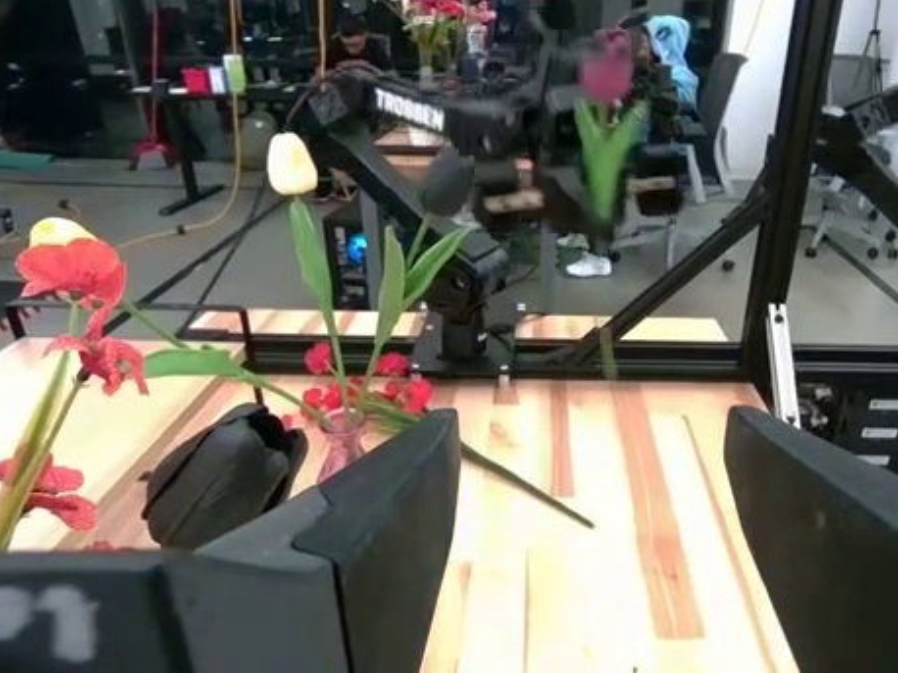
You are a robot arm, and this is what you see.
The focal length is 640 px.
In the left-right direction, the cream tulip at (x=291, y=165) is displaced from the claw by 19.8 centimetres to the left.
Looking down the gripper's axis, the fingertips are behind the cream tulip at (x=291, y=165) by 38.6 centimetres.
